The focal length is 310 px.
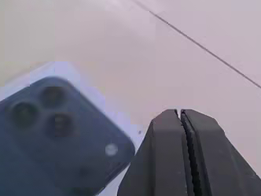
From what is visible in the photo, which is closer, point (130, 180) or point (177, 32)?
point (130, 180)

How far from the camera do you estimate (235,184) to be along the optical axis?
6.2 cm

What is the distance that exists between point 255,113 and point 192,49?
0.078 m

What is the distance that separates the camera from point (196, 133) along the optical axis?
0.248 ft

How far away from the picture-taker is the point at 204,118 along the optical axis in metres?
0.083

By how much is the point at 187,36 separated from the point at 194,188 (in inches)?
9.33

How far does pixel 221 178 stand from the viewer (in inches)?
2.48

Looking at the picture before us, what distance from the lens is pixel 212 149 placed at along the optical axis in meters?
0.070

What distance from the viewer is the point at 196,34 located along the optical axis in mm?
290

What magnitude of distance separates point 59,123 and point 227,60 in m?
0.165

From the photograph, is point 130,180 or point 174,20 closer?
point 130,180

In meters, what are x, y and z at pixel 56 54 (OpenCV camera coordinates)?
(-0.056, -0.033, 0.240)

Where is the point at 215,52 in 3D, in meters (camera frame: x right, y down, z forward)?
(0.078, -0.041, 0.277)

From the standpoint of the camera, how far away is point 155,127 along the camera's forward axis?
80mm

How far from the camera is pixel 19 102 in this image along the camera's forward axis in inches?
7.22

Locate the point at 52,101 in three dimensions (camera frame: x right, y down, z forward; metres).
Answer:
(-0.046, 0.002, 0.186)

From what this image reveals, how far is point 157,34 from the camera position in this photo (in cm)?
28.1

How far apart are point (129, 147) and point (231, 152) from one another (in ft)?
0.360

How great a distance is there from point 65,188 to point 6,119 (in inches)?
2.07

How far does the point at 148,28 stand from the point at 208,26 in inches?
2.49
